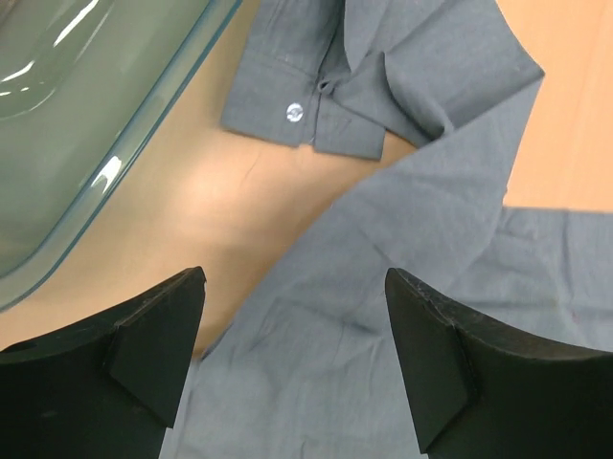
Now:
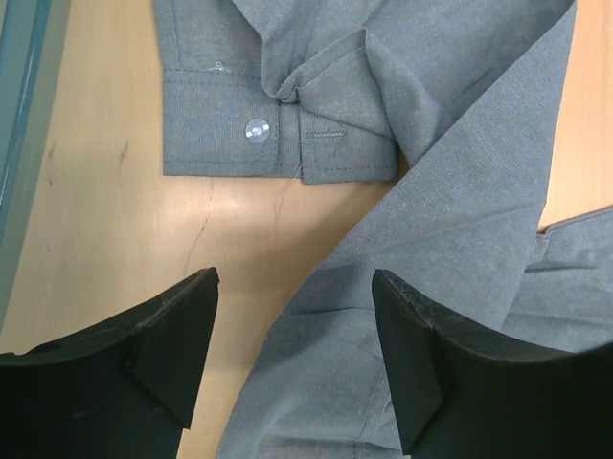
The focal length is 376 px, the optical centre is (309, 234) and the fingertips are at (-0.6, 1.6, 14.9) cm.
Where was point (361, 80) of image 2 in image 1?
[377, 87]
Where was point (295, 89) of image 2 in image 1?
[334, 86]
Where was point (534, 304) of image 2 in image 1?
[492, 253]
